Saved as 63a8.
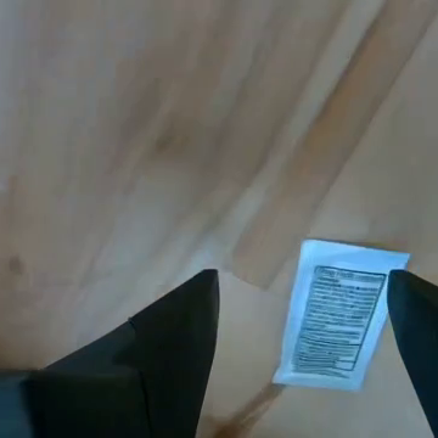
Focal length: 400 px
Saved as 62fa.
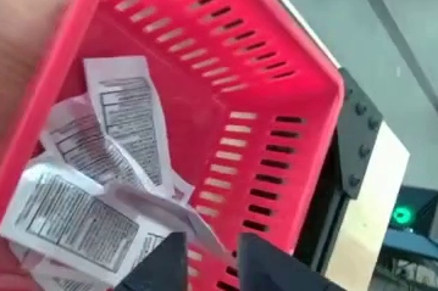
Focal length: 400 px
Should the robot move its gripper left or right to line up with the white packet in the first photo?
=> right
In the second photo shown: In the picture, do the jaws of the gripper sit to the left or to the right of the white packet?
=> right
